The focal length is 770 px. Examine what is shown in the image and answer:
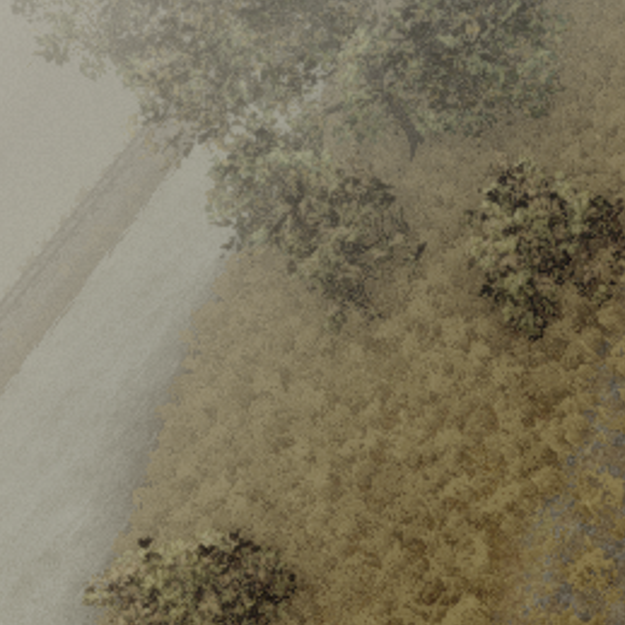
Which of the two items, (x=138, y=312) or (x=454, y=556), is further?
(x=138, y=312)

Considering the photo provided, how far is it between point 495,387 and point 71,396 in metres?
16.6

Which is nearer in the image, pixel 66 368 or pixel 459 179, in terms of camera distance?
pixel 459 179

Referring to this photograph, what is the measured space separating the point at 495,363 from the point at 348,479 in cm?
347

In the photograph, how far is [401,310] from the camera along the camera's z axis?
16.9 meters

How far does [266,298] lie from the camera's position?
20.9 m

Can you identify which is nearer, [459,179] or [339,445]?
[339,445]

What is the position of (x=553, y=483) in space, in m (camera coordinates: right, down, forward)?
(3.65, 2.61, 11.26)

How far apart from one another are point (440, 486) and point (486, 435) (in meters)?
1.22

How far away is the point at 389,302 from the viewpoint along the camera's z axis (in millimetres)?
16866

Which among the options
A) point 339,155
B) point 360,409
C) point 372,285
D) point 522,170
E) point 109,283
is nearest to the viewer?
point 522,170

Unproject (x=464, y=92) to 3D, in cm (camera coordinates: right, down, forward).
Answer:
(340, -475, 1755)

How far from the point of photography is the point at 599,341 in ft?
42.1

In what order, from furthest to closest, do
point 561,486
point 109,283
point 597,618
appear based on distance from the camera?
point 109,283 → point 561,486 → point 597,618

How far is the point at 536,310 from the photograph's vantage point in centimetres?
1349

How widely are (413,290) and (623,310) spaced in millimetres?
4968

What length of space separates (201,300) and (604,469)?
15.6 m

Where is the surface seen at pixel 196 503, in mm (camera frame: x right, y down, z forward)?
(-2486, 4190, 16526)

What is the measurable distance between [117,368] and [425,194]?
1164 centimetres

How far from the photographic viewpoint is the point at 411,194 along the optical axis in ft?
65.3

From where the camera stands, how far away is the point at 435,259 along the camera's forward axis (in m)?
17.1

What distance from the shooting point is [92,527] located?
759 inches
